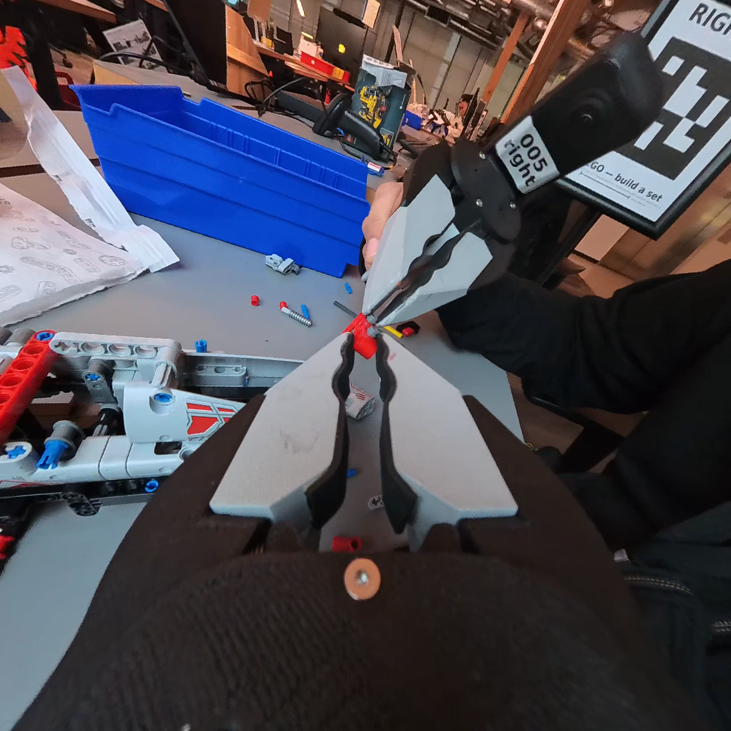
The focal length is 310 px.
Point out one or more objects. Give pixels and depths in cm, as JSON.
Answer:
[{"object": "small grey pin", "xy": [372, 322], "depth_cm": 15.5}, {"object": "grey table", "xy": [205, 300], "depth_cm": 28.2}, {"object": "blue bin", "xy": [221, 178], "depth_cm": 31.5}, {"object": "framed sign", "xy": [680, 99], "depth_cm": 50.7}]

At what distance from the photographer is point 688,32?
1.572ft

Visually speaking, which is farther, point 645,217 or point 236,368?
point 645,217

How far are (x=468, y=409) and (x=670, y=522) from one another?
27.0 centimetres

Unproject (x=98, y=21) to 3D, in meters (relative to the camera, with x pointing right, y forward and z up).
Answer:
(-1.938, 2.229, 2.503)

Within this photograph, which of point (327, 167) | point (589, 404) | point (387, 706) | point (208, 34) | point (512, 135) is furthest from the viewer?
point (208, 34)

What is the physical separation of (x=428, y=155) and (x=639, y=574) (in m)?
0.304

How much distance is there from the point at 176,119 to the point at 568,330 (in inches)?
22.92

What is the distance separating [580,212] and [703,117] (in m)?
0.463

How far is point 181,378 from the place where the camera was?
0.127m

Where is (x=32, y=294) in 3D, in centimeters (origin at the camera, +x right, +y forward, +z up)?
(-22.5, 20.7, 4.8)

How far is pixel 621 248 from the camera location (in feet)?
14.162

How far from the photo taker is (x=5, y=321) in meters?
0.195

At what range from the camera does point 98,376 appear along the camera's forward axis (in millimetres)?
130

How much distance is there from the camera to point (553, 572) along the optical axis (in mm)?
54

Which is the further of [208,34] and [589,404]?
[208,34]

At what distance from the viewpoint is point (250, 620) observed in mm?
45

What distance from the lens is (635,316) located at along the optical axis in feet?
1.016
